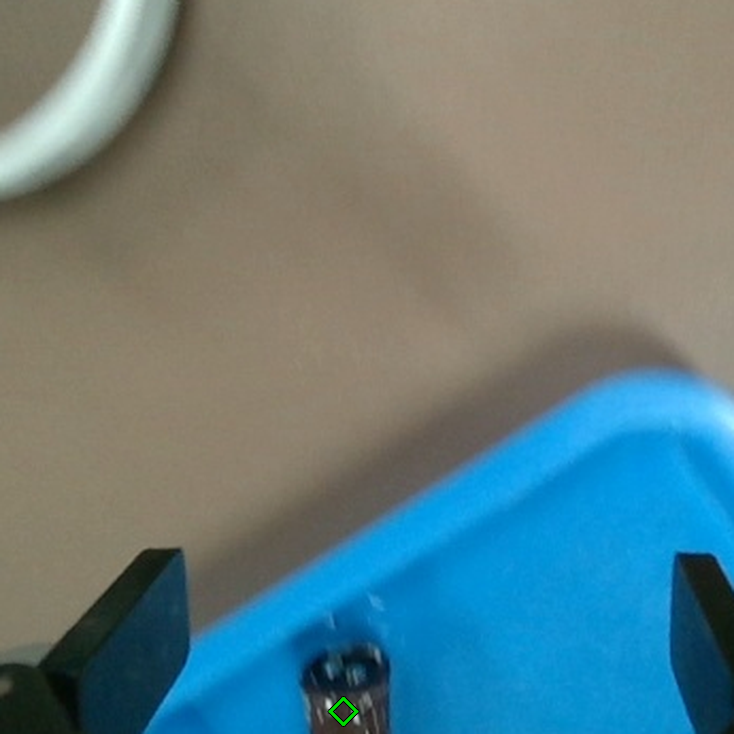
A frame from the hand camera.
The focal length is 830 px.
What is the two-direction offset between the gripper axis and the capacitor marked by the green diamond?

0.033 metres left and 0.080 metres down

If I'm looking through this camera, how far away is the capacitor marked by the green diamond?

roughly 0.259 metres

